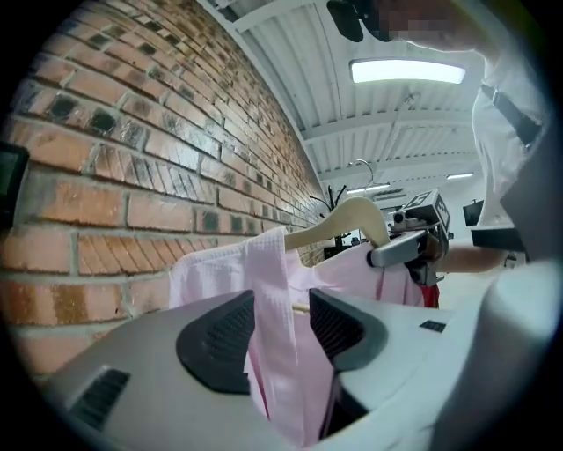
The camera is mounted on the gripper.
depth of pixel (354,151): 2.77 m
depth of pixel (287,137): 1.11 m
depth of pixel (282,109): 1.19 m
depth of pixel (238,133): 0.44 m
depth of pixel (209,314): 0.06 m
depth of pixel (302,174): 1.41 m
